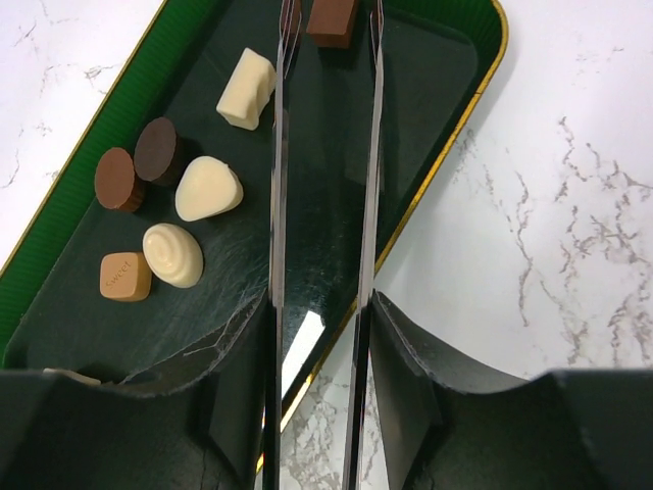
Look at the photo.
If this photo were flipped horizontally, which side would the brown chocolate @ column 118, row 186 be on, left or right? -> right
Should a stitched panorama frame go on the left or right edge to reveal more space on the side of the gripper opposite the brown chocolate @ column 118, row 186? -> right
